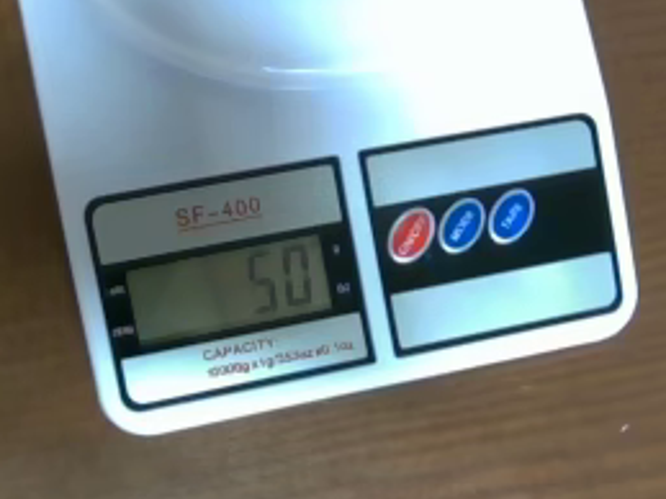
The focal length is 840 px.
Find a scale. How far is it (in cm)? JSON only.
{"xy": [327, 135], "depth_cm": 21.8}
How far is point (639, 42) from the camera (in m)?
0.26
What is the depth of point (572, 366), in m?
0.24
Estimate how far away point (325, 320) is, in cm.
22.0
